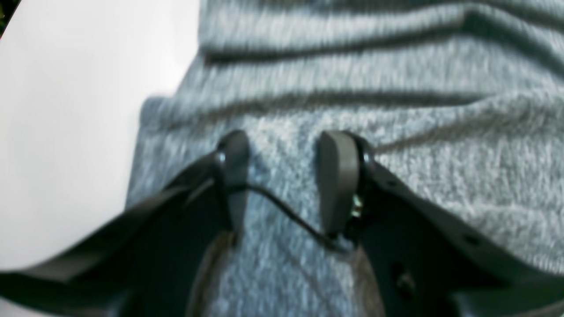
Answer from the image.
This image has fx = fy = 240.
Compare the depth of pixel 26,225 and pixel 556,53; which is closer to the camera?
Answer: pixel 556,53
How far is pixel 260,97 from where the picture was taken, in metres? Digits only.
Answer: 0.120
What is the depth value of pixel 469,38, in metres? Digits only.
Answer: 0.117
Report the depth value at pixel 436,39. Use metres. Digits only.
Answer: 0.120
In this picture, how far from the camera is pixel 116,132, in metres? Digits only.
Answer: 0.135
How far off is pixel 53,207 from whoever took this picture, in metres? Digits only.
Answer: 0.130
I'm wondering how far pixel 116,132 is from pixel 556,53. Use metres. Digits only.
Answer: 0.222
